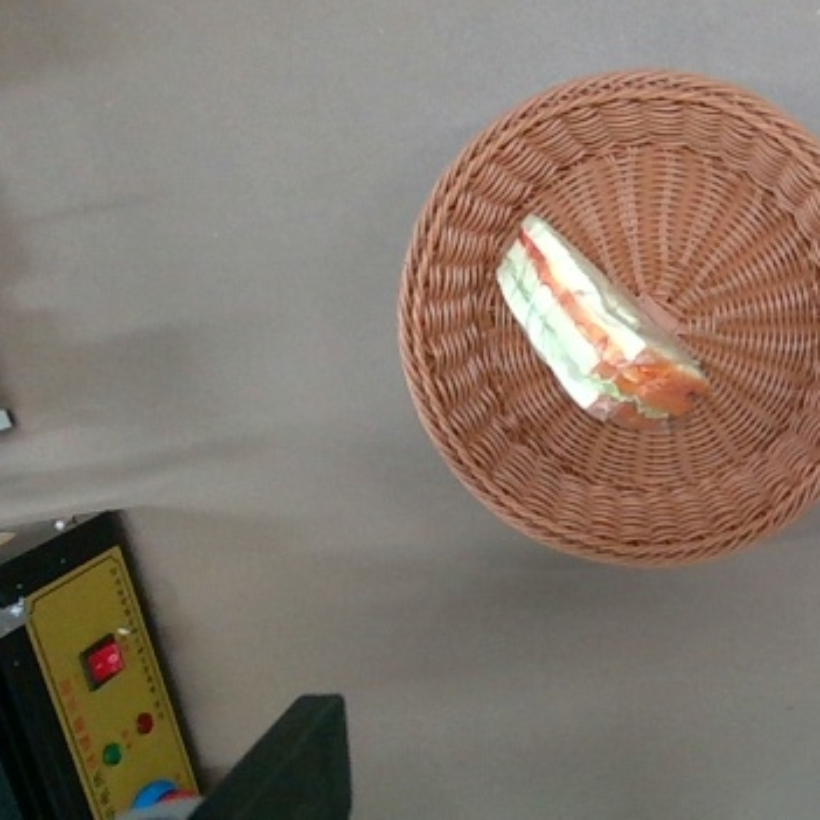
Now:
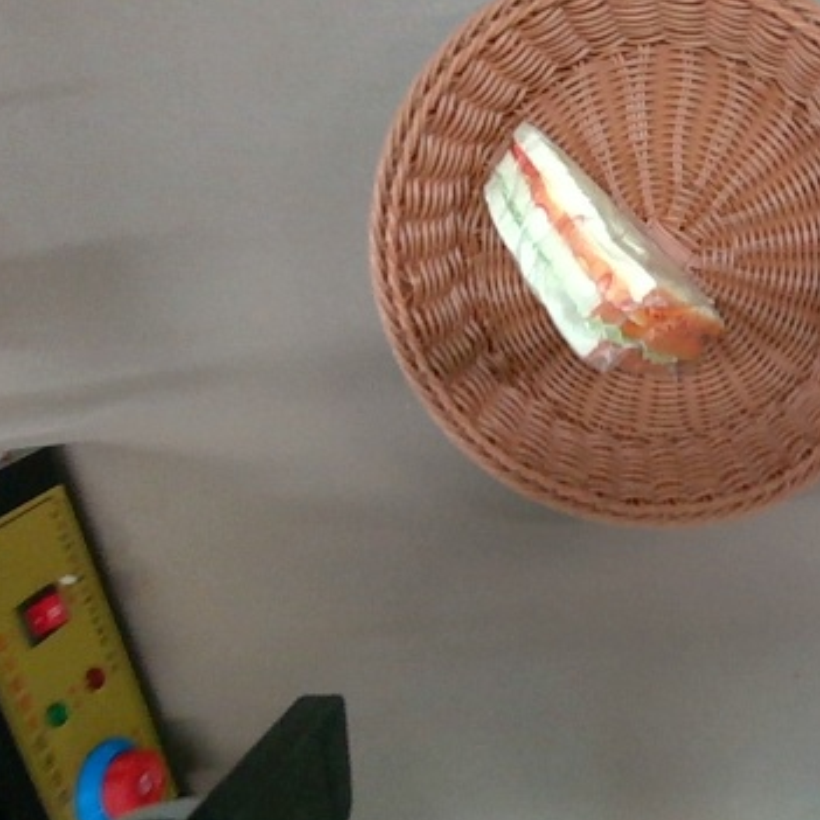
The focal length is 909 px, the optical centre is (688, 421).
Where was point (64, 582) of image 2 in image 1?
[120, 633]
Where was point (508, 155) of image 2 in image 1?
[516, 242]
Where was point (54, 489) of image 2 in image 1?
[113, 549]
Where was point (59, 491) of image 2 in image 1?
[117, 552]
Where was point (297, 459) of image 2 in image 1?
[331, 517]
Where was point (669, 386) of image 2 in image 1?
[662, 440]
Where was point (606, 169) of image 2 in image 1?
[602, 252]
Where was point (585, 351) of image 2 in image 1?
[586, 404]
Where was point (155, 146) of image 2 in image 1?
[212, 244]
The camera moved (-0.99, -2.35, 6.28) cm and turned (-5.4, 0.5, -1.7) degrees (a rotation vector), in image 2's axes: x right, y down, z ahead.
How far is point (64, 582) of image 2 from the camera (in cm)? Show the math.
Match in image 1: (120, 633)
Lens distortion: small
Without the rotation = (120, 633) rotated by (5.4, -0.5, 1.7) degrees = (114, 529)
Disparity in y = 529 - 582 = -53 px
Pixels from centre = 529 - 421 = 108 px
Depth = (focal length * move down - pixels from centre * move ahead) / disparity = (909 * (-2.35) - 108 * 6.28) / (-53) = (-2136.15 - 678.24) / (-53) = -2814.39 / (-53) = 53.1 cm
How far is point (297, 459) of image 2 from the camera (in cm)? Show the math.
Match in image 1: (331, 517)
Lens distortion: small
Without the rotation = (331, 517) rotated by (5.4, -0.5, 1.7) degrees = (322, 420)
Disparity in y = 420 - 459 = -39 px
Pixels from centre = 420 - 421 = -1 px
Depth = (focal length * move down - pixels from centre * move ahead) / disparity = (909 * (-2.35) - (-1) * 6.28) / (-39) = (-2136.15 - (-6.28)) / (-39) = -2129.87 / (-39) = 54.6 cm
